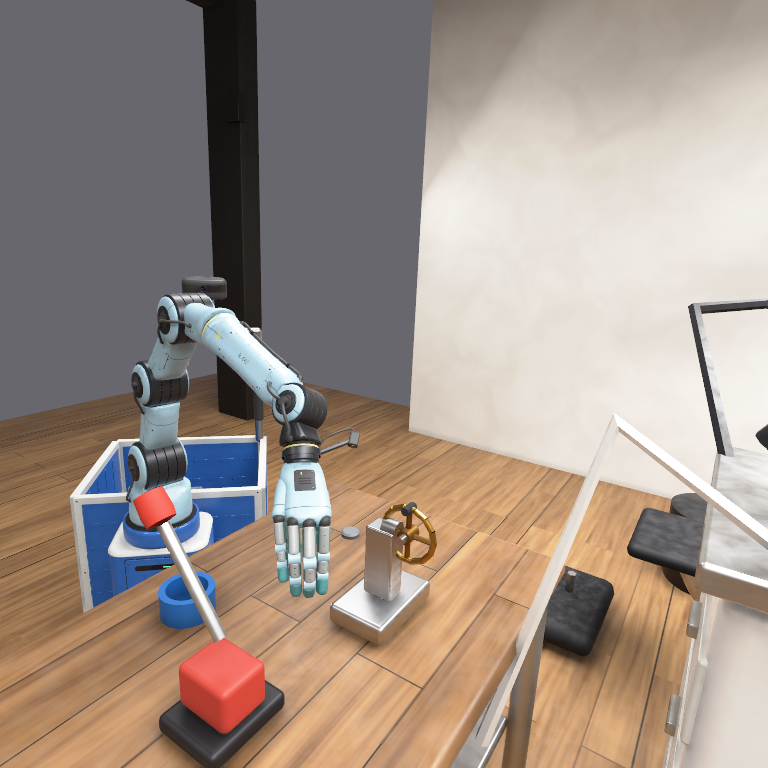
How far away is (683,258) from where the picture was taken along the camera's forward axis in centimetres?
299.5

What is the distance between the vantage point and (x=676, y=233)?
2.99 meters

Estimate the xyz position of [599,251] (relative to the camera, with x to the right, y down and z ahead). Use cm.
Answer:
(129.4, -79.6, 322.7)

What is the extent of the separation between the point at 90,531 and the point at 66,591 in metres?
0.84

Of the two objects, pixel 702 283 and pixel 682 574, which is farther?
pixel 702 283

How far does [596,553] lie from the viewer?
2653mm

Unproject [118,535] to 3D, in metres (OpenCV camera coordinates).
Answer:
(-0.734, 0.419, 1.486)

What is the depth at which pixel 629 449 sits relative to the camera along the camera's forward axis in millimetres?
3353

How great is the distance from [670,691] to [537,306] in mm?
2275

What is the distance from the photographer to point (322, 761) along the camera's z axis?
732mm

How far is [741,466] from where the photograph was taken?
1.19 metres

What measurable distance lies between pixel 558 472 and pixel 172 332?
3.00 metres

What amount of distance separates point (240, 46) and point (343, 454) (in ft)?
9.39

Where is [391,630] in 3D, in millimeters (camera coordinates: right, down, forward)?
(13, 438, 955)

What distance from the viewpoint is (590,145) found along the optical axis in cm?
314.3

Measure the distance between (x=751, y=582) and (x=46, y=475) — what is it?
11.654ft

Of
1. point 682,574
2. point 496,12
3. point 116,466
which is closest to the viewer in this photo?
point 682,574

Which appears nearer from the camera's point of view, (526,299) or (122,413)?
(526,299)

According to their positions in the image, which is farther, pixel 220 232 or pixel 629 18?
pixel 220 232

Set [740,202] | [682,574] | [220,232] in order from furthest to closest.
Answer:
[220,232]
[740,202]
[682,574]

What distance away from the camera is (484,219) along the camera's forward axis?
3.58 meters

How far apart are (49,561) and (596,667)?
2.32 m

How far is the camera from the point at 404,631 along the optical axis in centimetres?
98.3
